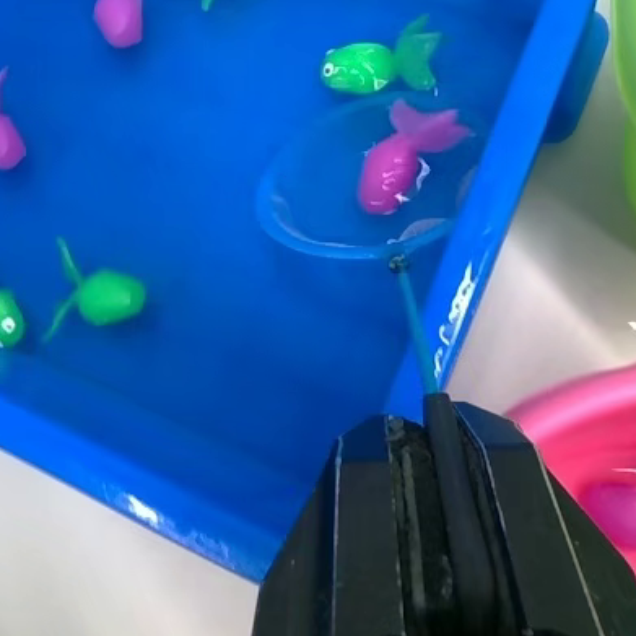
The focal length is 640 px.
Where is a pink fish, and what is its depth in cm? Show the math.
Location: (392, 169)
Endpoints: (358, 195), (438, 112)
Size in pixels = sqrt((438 - 358)^2 + (195 - 112)^2) = 115 px
Real size ≈ 3.6 cm
Distance from the camera = focal length * real size / size in pixels = 640 * 3.6 / 115 = 20.0 cm
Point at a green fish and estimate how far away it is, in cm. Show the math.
Location: (360, 69)
Endpoints: (324, 58), (433, 52)
Size in pixels = sqrt((433 - 324)^2 + (58 - 52)^2) = 109 px
Real size ≈ 3.5 cm
Distance from the camera = focal length * real size / size in pixels = 640 * 3.5 / 109 = 20.6 cm
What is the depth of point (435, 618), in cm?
5.9
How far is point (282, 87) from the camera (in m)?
0.212
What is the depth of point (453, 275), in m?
0.132
